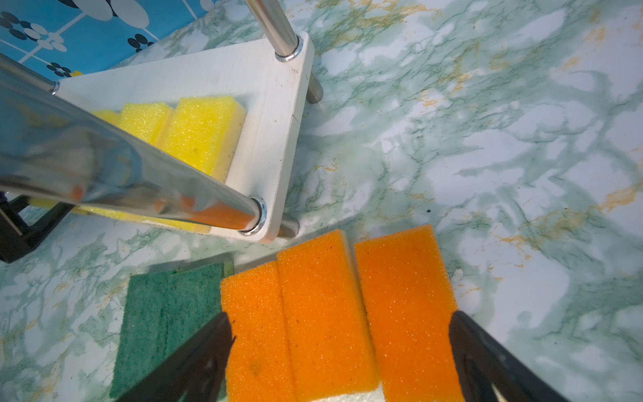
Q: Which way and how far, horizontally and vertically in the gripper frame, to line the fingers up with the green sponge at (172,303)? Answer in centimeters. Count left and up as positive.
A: (17.7, -11.9)
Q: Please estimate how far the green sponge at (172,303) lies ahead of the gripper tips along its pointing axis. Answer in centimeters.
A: 10.7
